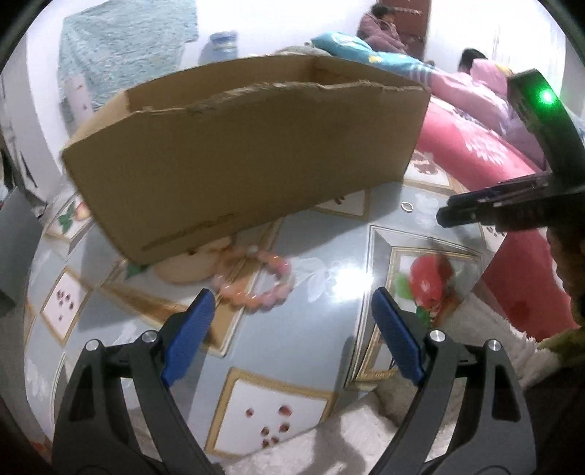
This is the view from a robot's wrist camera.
**Looking at this photo, is the point at (482, 290) or the point at (364, 83) farther from where the picture was taken?**
point at (482, 290)

**Looking at this photo, is the point at (293, 223) or the point at (317, 299) farther from where the picture was taken?**
point at (293, 223)

**Looking at this photo, is the point at (286, 373) or the point at (245, 213) farther from where the picture was taken?**
point at (245, 213)

